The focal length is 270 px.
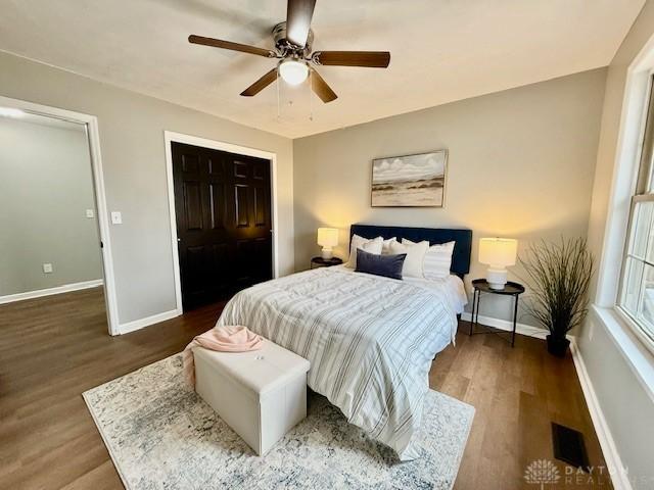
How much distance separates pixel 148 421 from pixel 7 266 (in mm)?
3783

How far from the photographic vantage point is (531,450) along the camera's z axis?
4.69 ft

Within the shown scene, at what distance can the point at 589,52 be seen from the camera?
200 cm

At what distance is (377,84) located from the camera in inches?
98.7

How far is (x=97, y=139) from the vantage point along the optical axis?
2.52 metres

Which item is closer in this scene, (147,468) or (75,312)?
(147,468)

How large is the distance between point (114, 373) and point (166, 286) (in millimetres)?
1160

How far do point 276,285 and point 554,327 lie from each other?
244 centimetres

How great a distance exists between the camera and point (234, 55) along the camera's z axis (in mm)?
2059

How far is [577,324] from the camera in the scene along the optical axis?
237 centimetres

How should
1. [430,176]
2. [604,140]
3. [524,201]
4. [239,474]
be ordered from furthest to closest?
[430,176] > [524,201] > [604,140] > [239,474]

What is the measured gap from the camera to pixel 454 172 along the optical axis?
300 centimetres

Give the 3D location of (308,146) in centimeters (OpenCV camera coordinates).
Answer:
(-30, -156, 426)

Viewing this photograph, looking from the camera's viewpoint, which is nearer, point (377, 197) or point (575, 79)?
point (575, 79)

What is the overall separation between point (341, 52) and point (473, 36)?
966mm

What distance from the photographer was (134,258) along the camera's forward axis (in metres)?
2.85

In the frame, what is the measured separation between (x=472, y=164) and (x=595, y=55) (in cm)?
113

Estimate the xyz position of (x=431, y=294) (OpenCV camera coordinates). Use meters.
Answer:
(0.86, 0.40, 2.21)

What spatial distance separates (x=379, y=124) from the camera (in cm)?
348

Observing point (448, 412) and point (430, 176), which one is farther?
point (430, 176)

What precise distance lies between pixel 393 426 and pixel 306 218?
3.43 meters

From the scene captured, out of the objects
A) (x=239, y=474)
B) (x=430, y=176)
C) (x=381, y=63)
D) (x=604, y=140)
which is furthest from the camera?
(x=430, y=176)

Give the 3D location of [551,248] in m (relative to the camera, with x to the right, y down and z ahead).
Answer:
(2.12, 0.03, 2.55)
